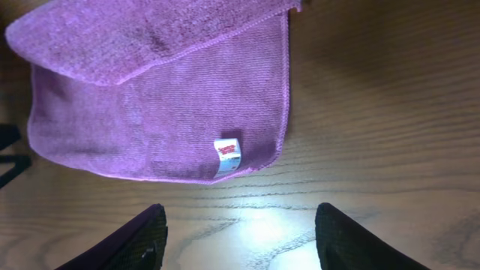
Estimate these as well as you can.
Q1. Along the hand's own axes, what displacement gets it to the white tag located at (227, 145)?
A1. The TCP reaches the white tag located at (227, 145) after a tool-frame translation of 10 mm to the left, 27 mm down and 117 mm forward.

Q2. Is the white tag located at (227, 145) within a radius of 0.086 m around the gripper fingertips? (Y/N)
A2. N

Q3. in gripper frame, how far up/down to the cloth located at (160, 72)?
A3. For the arm to point straight at the cloth located at (160, 72), its up/down shift in the gripper's frame is 29 mm up.

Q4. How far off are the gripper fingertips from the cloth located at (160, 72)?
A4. The distance from the fingertips to the cloth located at (160, 72) is 175 mm.

